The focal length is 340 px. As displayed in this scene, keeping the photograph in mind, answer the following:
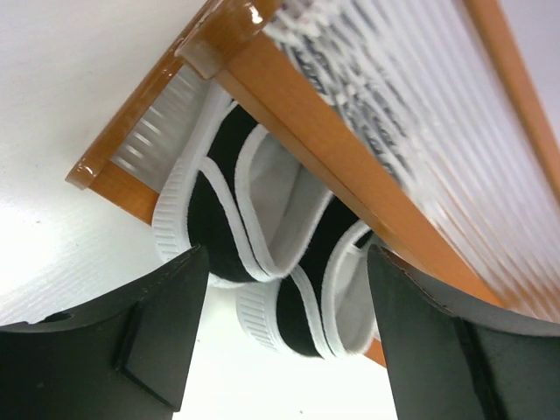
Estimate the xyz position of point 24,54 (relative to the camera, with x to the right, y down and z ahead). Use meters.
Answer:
(-0.150, -0.090, 0.195)

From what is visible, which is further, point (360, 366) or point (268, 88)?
point (360, 366)

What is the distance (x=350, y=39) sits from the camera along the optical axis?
132 mm

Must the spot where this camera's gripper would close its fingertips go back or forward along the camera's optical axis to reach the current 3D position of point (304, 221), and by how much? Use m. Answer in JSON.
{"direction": "forward", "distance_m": 0.027}

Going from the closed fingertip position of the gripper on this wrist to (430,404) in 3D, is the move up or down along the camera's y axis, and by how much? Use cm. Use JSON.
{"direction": "down", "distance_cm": 2.9}

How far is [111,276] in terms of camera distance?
22.7cm

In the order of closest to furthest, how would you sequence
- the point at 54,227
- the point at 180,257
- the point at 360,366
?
the point at 180,257 < the point at 54,227 < the point at 360,366

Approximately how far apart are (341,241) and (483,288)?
89mm

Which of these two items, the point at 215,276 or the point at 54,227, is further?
the point at 54,227

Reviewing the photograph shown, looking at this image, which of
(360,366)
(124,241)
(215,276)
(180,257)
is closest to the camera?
(180,257)

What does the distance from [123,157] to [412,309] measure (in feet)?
0.656

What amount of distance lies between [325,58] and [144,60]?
161 mm

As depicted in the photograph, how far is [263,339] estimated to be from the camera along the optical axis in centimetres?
21.9

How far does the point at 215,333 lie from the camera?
0.270m

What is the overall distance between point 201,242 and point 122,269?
3.40 inches

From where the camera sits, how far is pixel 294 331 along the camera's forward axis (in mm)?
204

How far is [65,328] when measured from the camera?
0.061 m

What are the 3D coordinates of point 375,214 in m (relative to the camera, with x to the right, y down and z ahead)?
(0.036, 0.002, 0.136)

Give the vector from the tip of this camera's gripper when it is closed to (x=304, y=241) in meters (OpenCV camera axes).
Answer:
(0.009, -0.004, 0.026)

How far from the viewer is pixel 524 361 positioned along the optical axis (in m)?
0.050

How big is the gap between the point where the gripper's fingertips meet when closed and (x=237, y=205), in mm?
38

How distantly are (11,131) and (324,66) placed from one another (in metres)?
0.185

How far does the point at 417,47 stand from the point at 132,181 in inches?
6.85

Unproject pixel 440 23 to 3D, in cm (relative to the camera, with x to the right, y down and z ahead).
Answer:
(7.9, -9.5, 17.1)

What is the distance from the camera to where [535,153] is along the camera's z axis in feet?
0.787

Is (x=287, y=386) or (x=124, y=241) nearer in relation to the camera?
(x=124, y=241)

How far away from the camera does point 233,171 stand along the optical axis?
0.567 feet
